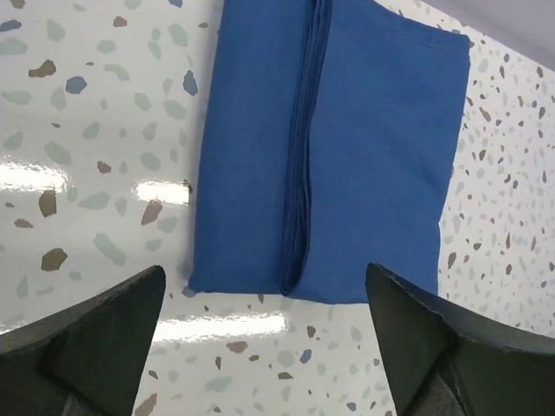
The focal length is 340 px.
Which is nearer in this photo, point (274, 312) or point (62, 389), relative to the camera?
point (62, 389)

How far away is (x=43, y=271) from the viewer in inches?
10.12

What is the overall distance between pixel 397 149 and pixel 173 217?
24.7 centimetres

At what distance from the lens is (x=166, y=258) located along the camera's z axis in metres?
0.297

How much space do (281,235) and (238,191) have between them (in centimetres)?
5.5

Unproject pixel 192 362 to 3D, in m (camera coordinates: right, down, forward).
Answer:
(-0.077, 0.139, 0.307)

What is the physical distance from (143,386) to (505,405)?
0.984 ft

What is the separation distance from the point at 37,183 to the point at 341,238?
0.846ft

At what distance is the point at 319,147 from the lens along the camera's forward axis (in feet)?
1.054

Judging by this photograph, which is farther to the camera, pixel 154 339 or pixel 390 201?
pixel 390 201

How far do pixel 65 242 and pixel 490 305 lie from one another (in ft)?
1.785

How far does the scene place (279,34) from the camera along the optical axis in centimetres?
31.0

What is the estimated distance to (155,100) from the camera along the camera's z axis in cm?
29.1

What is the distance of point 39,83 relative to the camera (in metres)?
0.255

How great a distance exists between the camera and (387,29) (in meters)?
0.356

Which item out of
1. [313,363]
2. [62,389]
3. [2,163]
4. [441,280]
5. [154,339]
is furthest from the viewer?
[441,280]

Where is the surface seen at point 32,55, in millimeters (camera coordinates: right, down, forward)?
(-179, -111, 253)

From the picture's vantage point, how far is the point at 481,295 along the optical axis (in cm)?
48.4

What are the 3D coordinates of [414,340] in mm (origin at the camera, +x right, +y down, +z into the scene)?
(39, 38, 95)

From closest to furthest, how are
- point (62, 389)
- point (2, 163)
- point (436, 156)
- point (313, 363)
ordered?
point (62, 389), point (2, 163), point (313, 363), point (436, 156)

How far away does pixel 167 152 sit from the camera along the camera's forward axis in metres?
0.296

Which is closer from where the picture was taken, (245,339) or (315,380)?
(245,339)

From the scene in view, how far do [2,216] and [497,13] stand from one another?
0.621m
